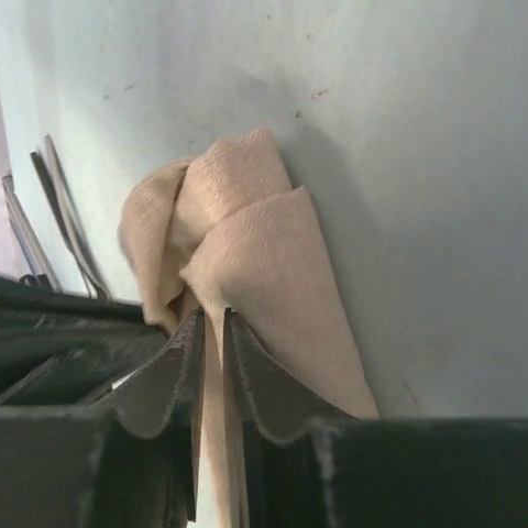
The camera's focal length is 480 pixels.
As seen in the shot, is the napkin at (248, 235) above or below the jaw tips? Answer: above
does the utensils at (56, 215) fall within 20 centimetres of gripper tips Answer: no
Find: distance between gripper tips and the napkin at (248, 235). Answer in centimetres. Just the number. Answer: 3.5
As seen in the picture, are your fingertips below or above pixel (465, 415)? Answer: above
